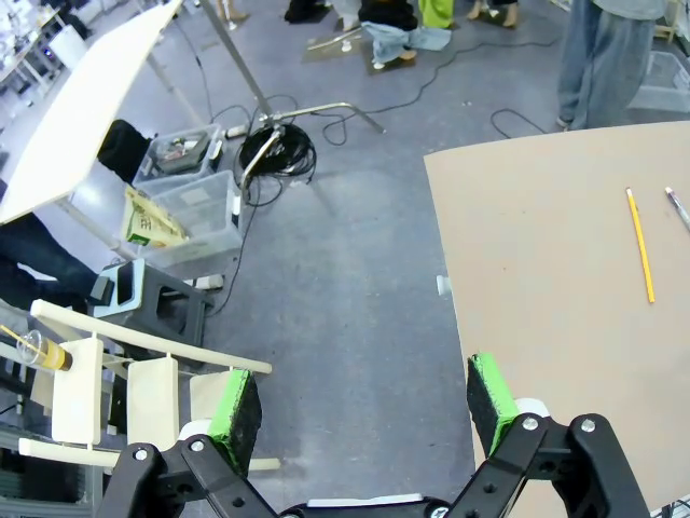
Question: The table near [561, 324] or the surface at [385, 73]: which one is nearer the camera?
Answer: the table near [561, 324]

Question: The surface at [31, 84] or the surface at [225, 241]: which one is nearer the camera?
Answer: the surface at [225, 241]

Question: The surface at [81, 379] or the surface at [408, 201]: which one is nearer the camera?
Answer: the surface at [81, 379]

